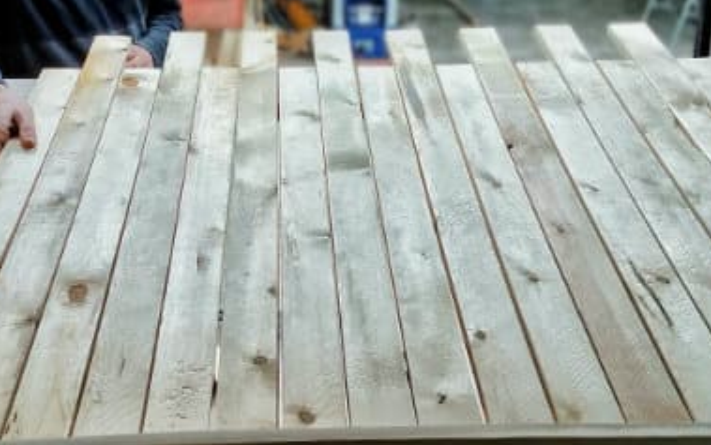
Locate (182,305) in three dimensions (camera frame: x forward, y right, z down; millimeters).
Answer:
(2066, -318, 151)

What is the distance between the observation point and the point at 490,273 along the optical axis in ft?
7.16

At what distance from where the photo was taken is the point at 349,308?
2066mm

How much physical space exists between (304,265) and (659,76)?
4.53ft

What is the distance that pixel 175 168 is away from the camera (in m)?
2.57

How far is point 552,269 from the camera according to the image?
2196 mm

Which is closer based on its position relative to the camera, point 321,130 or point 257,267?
point 257,267

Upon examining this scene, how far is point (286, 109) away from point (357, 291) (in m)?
0.88

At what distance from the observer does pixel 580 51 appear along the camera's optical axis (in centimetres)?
324

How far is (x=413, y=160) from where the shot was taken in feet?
8.63

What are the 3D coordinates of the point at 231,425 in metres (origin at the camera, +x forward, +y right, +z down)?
(1.76, -0.19, 0.31)

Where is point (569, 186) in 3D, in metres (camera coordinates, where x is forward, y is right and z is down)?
(2.52, 0.48, -0.08)

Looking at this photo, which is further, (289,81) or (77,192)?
(289,81)

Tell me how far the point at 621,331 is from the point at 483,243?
380 mm

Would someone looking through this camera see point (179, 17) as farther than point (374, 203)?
Yes

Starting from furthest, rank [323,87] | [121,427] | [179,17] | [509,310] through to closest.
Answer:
1. [179,17]
2. [323,87]
3. [509,310]
4. [121,427]

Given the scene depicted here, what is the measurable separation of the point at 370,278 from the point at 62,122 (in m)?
1.02

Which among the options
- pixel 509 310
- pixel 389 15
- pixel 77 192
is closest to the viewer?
pixel 509 310

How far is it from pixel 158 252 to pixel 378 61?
7221 mm

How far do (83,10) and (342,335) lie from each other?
1.83 meters

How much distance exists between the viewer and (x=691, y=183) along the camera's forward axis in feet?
8.26

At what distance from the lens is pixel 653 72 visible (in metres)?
3.11

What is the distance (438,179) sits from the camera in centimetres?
254
